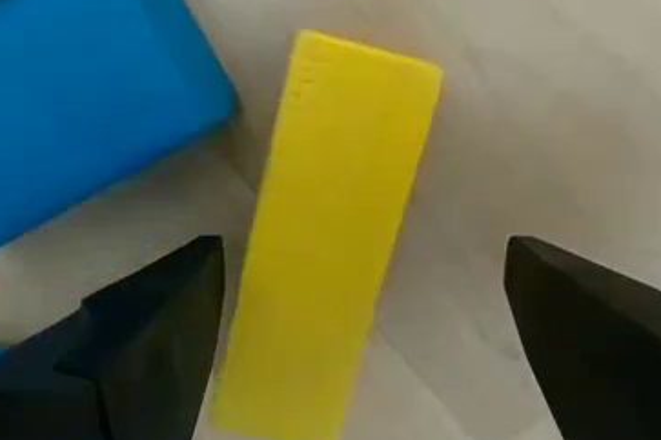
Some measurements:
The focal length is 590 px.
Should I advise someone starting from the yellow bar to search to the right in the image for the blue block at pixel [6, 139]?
no
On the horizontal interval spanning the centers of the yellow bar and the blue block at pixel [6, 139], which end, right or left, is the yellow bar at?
right
